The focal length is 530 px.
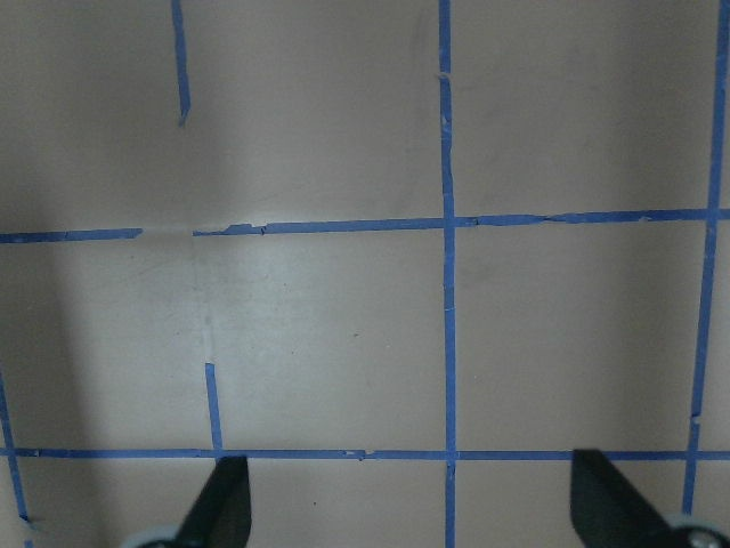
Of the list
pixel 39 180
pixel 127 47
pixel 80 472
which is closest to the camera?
pixel 127 47

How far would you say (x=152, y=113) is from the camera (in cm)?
50.5

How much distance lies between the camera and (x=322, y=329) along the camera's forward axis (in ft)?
1.750

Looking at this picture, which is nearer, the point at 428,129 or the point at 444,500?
the point at 428,129

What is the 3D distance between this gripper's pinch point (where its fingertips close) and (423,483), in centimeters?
43.2

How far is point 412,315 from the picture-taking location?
52.3cm

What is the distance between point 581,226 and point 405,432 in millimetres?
267

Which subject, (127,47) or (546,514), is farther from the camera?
(546,514)

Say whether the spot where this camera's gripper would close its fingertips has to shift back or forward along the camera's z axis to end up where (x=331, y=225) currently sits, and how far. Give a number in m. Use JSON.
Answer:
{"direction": "forward", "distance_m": 0.352}

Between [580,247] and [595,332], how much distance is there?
86 mm

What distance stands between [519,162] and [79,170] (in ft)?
1.393

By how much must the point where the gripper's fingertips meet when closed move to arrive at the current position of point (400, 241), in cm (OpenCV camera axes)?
(2.0, -8.9, 35.0)

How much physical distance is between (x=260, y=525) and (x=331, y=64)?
0.485 metres

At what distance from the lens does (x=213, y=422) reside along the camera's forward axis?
0.563 meters

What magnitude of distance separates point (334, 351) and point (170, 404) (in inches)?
7.40

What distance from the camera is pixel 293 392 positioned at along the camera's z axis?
54.9 centimetres

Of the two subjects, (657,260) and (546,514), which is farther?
(546,514)

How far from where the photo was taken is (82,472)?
1.927 ft

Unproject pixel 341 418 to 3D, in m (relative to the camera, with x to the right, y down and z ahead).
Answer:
(-0.027, 0.150, 0.551)

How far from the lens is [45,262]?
543 mm

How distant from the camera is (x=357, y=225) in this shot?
20.08 inches

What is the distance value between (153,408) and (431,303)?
1.037 ft

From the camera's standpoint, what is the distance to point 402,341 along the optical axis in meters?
0.529

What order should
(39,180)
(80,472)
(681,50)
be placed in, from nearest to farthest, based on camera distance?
1. (681,50)
2. (39,180)
3. (80,472)

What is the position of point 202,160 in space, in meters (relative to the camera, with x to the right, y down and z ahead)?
(-0.158, -0.109, 0.509)

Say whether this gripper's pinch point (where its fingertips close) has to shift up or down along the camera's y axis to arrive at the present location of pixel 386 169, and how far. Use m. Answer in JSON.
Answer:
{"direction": "up", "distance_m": 0.156}

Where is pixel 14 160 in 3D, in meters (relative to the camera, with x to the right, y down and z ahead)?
(-0.351, -0.113, 0.525)
